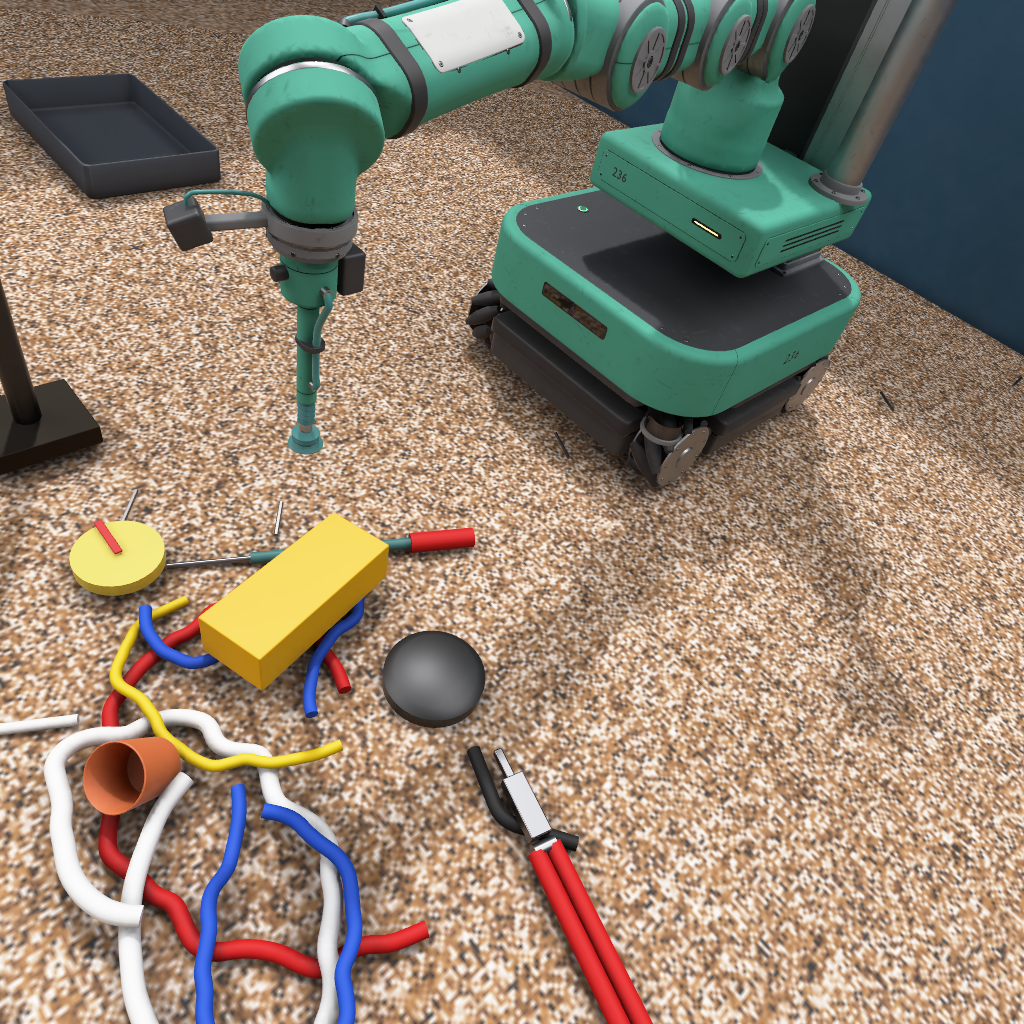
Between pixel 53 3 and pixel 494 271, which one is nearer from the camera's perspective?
pixel 494 271

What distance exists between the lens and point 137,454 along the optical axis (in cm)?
108.9

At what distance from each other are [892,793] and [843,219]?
0.818 m

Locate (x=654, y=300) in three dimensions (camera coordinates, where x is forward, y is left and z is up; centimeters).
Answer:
(116.2, -21.7, 32.1)

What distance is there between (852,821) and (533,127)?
6.770 ft

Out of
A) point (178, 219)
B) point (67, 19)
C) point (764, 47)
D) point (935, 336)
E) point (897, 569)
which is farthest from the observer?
point (67, 19)

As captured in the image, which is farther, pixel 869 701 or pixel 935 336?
pixel 935 336

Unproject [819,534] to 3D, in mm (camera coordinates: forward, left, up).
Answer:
(1271, -511, -37)

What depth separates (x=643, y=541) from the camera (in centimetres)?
117.6

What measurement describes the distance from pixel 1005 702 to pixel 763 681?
0.377 meters

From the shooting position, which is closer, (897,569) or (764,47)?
(764,47)

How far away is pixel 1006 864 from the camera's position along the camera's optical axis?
3.030 feet

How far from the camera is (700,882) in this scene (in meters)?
0.833

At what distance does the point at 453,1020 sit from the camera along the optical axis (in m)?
0.700

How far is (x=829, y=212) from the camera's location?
43.57 inches

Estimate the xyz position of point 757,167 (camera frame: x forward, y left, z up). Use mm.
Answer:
(1144, -367, 515)

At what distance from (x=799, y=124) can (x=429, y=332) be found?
2.318 ft

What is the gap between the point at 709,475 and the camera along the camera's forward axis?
4.326ft

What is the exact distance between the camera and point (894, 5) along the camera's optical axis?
1049 millimetres

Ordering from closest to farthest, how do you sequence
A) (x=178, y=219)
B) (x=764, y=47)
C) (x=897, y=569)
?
1. (x=178, y=219)
2. (x=764, y=47)
3. (x=897, y=569)

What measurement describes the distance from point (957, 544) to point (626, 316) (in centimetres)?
72.6

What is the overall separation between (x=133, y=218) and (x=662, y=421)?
1.115 m

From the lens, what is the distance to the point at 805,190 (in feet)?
3.683
